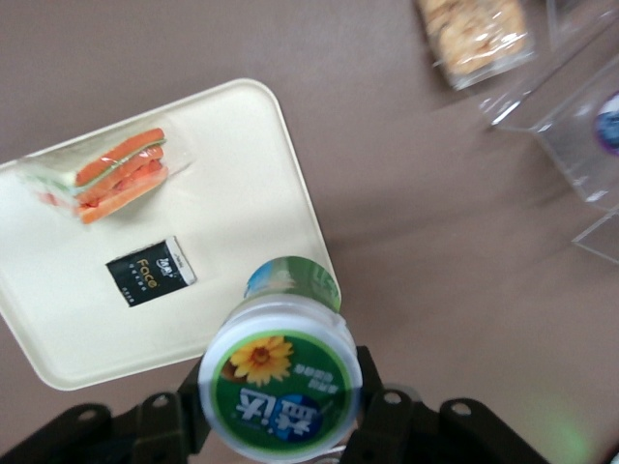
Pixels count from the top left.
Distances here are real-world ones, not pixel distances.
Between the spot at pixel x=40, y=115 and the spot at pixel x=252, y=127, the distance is 218mm.
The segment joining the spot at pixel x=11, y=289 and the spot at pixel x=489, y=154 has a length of 548mm.
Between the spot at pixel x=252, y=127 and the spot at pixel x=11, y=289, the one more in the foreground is the spot at pixel x=252, y=127.
